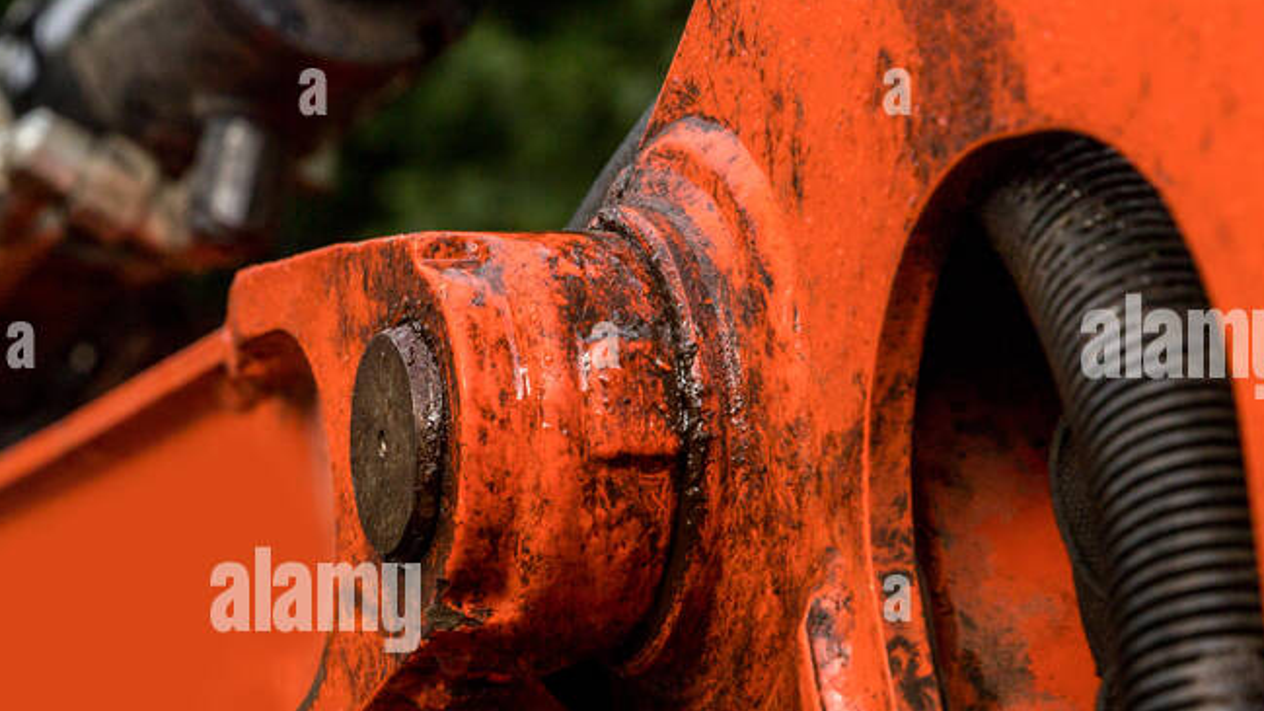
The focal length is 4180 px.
The maximum extent of the large bolt head is roughly 0.07m.
The z-distance from the camera to the large bolt head is 1.26m.
